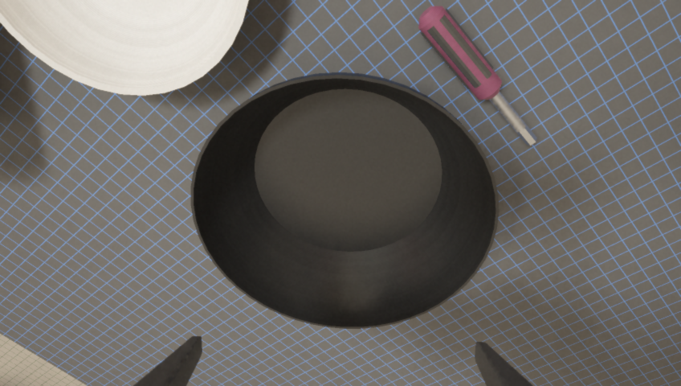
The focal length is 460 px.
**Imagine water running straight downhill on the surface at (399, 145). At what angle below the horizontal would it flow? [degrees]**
~0°

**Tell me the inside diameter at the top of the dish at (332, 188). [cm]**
~13.6 cm

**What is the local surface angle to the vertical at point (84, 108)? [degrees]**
~90°

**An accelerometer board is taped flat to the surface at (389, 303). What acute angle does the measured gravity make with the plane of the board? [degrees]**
~19°

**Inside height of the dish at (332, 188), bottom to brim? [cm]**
~4.0 cm

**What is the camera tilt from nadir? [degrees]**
~33°

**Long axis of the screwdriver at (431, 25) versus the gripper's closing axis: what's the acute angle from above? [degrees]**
~45°

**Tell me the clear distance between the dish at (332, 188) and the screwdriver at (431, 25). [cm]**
~1.9 cm

